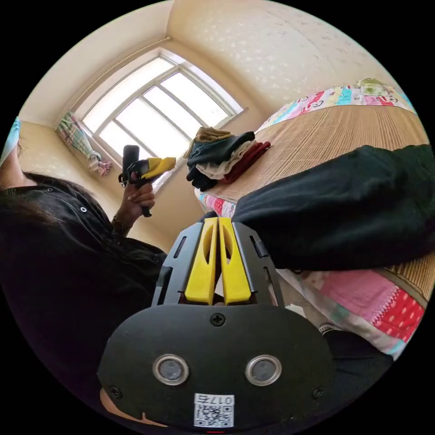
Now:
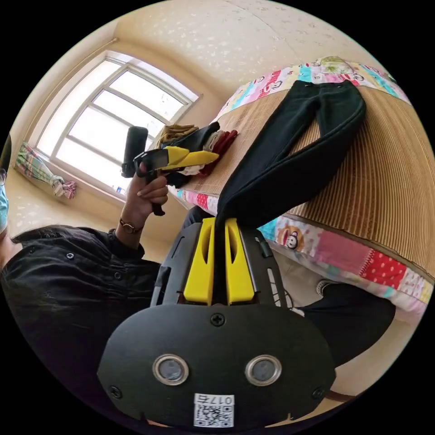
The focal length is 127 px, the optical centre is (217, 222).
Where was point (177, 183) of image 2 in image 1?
[202, 186]
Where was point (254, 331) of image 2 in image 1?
on the gripper
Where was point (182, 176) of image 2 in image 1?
[208, 179]
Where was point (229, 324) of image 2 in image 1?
on the gripper
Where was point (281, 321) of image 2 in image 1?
on the gripper
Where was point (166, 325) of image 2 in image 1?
on the gripper
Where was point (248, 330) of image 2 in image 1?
on the gripper
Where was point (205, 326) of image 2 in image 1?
on the gripper
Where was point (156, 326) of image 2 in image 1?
on the gripper
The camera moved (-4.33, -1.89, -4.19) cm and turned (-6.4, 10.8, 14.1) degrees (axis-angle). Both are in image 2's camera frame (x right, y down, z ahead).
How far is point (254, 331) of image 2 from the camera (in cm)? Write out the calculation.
In image 1: it moves with the camera, so can't triangulate
Estimated depth ≈ 3.9 cm
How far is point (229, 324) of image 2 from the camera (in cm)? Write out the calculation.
In image 1: it moves with the camera, so can't triangulate
Estimated depth ≈ 4.2 cm
